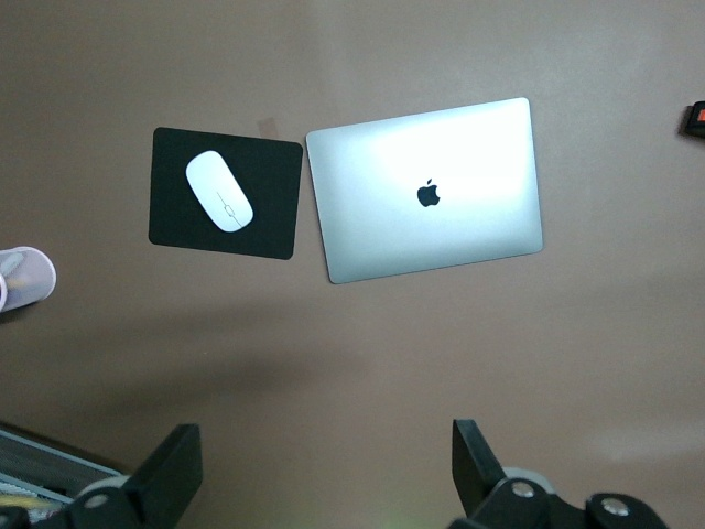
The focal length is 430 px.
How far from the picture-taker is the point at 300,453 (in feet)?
2.127

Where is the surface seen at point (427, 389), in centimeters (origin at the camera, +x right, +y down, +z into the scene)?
(10.7, 17.8, 63.2)

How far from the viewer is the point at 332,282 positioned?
0.609 m

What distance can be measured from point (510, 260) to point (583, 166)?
0.161 metres

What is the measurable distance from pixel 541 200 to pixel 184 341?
0.548 m

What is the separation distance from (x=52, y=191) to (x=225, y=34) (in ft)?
1.063

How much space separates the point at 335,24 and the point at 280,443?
600 mm

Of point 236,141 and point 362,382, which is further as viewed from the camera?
point 362,382

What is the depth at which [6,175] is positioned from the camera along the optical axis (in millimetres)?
590

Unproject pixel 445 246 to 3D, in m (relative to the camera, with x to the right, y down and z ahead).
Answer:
(0.125, -0.032, 0.596)

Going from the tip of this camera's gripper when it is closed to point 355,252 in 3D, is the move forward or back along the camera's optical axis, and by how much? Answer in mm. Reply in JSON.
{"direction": "forward", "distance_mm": 435}

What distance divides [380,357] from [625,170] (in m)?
0.430

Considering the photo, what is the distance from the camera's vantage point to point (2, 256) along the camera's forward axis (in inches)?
21.88

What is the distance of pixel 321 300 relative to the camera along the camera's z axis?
61.3 cm

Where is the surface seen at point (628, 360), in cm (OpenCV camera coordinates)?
(40.2, 13.5, 62.4)

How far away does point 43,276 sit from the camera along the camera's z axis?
0.592m

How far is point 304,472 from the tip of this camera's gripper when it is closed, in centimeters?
55.3

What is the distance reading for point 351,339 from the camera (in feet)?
2.040

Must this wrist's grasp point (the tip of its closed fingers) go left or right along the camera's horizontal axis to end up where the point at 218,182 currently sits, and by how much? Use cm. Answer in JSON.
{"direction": "left", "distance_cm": 17.3}

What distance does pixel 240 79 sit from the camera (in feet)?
1.867

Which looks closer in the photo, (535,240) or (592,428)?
(535,240)

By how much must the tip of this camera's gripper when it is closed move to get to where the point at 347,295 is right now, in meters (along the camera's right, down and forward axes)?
(-0.002, -0.024, 0.448)

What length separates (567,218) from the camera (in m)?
0.594

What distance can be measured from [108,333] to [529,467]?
26.13 inches

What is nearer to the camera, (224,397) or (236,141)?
(236,141)
